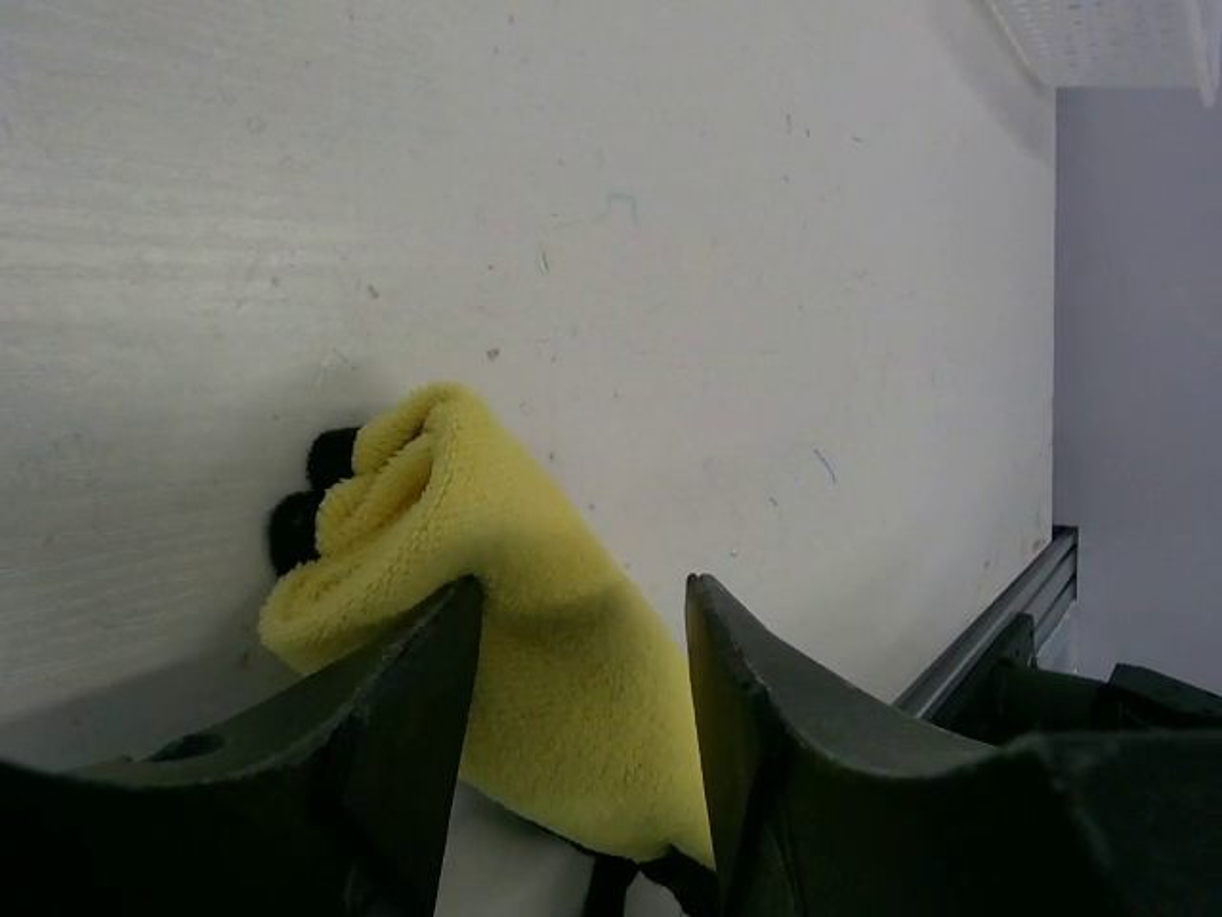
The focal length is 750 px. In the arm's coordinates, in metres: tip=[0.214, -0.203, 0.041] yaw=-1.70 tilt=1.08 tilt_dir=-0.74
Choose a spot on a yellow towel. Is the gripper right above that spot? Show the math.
Yellow towel: at (516, 650)
Going straight down, the gripper lands at: (568, 585)
Error right in the picture ~ -0.007 m
Error up in the picture ~ -0.013 m
Picture right, in the arm's axes = (cos(yaw), sin(yaw)) = (cos(-1.70), sin(-1.70)) = (-0.129, -0.992)
Picture up, in the arm's axes = (-sin(yaw), cos(yaw)) = (0.992, -0.129)
Move = error right * picture right + error up * picture up = -0.007 * (-0.129, -0.992) + (-0.013) * (0.992, -0.129) = (-0.012, 0.009) m
Target = tip + move = (0.214, -0.203) + (-0.012, 0.009) = (0.202, -0.194) m
Length of the move = sqrt((-0.012)**2 + 0.009**2) = 0.015 m
Lined up (within 0.02 m)? 0.015 < 0.02, so yes
